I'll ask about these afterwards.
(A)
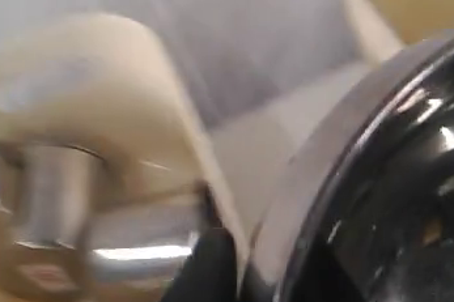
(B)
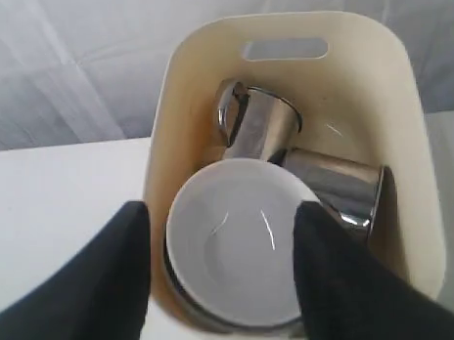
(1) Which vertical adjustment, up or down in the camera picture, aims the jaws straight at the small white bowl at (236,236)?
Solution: down
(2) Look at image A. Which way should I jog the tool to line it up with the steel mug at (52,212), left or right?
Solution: left
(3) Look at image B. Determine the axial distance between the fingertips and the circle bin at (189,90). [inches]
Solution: approximately 10.5 in
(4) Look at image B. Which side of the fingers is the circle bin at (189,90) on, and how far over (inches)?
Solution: 0.9 in left
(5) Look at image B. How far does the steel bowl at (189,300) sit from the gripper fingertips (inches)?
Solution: approximately 7.4 in
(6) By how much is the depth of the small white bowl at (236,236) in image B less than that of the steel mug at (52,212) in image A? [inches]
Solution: 4.9 in
